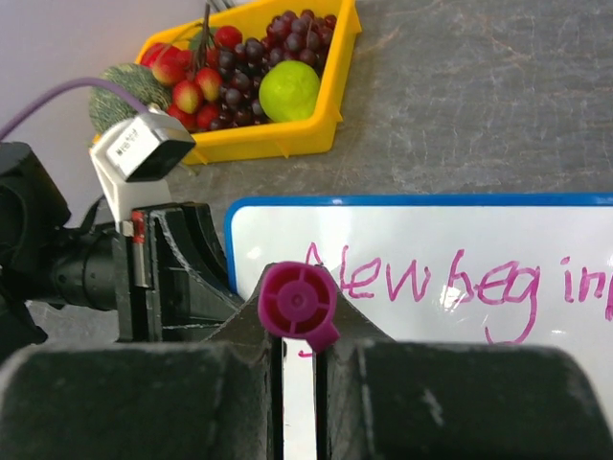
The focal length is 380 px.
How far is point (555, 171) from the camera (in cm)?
31.4
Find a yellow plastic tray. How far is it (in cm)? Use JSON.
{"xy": [309, 136], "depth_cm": 39.7}
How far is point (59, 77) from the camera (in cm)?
55.2
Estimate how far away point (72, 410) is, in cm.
3.1
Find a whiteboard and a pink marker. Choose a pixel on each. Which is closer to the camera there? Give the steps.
Whiteboard: pixel (482, 268), depth: about 18.3 cm
Pink marker: pixel (297, 306), depth: about 7.8 cm
Compare the depths: 7.8 < 18.3
Closer: pink marker
